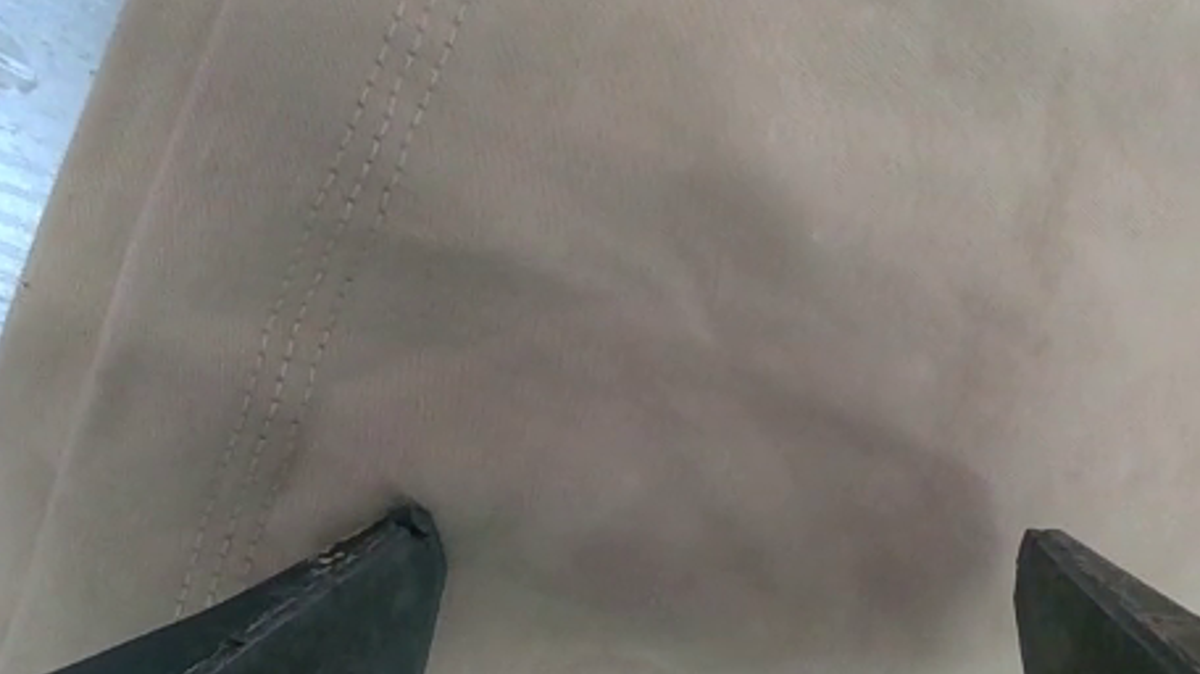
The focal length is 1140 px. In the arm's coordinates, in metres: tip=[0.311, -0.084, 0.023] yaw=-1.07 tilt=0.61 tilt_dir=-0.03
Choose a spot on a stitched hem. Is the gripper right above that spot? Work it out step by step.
Stitched hem: pixel (317, 222)
Spot straight below the gripper: (690, 506)
Error right in the image ~ -0.045 m
Error up in the image ~ 0.043 m
Image right, in the arm's axes = (cos(yaw), sin(yaw)) = (cos(-1.07), sin(-1.07)) = (0.480, -0.877)
Image up, in the arm's axes = (-sin(yaw), cos(yaw)) = (0.877, 0.480)
Move = error right * image right + error up * image up = -0.045 * (0.480, -0.877) + 0.043 * (0.877, 0.480) = (0.016, 0.060) m
New position = tip + move = (0.311, -0.084) + (0.016, 0.060) = (0.327, -0.024) m
Length of the move = sqrt(0.016**2 + 0.060**2) = 0.062 m
Lined up (within 0.02 m)? 0.062 >= 0.02, so no
